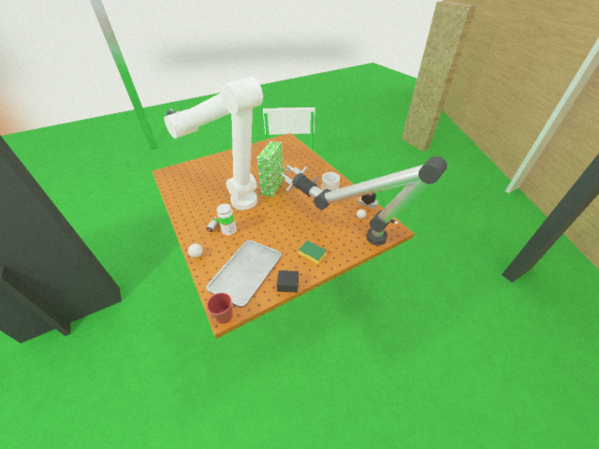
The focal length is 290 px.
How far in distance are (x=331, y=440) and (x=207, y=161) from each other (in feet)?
5.31

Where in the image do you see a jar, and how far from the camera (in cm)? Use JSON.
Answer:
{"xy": [226, 219], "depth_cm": 115.6}

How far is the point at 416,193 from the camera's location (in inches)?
36.97

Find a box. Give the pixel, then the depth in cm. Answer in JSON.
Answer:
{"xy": [270, 168], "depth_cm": 130.7}

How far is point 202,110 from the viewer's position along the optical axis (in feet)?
3.49

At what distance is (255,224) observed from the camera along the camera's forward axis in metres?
1.27

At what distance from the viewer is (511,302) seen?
6.491ft

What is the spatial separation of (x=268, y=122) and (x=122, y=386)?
2.06 metres

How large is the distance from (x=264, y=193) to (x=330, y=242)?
439 millimetres

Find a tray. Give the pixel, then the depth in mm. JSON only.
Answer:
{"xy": [244, 272], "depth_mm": 1077}

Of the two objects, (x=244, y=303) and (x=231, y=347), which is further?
(x=231, y=347)

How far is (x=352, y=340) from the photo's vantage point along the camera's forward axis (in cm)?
179.9

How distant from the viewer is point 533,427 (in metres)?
1.47

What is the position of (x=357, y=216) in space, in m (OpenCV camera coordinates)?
(0.260, -0.035, 1.274)

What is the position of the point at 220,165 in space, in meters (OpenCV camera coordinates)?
(-0.449, -0.337, 1.625)

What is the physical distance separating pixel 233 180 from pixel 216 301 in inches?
21.91

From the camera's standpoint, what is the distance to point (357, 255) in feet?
3.72

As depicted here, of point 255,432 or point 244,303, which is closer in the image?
point 244,303

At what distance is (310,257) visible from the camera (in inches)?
43.73

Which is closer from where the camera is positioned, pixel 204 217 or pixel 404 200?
pixel 404 200

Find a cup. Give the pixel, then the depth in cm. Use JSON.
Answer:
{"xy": [220, 306], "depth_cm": 95.4}
